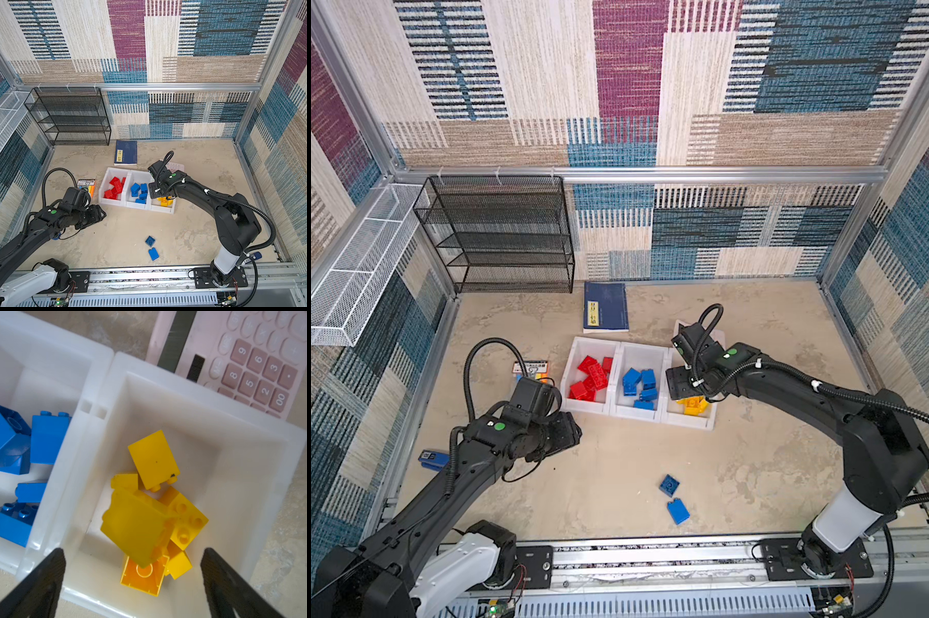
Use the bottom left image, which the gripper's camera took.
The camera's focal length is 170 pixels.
- Tell me the sideways offset of the large yellow brick at (135,526) relative to the end effector.
- 0.2 centimeters to the right to line up with the large yellow brick at (135,526).
- Please find the distance between the pink calculator at (263,364) and the gripper's fingertips.
- That's about 19.0 centimeters.
- I'd like the distance from the camera to the large yellow brick at (135,526).
- 11.0 centimeters or so.
- How far up or down in the gripper frame must the TCP shift to be aligned with the large yellow brick at (135,526)?
- Around 0.4 centimeters up, I think.
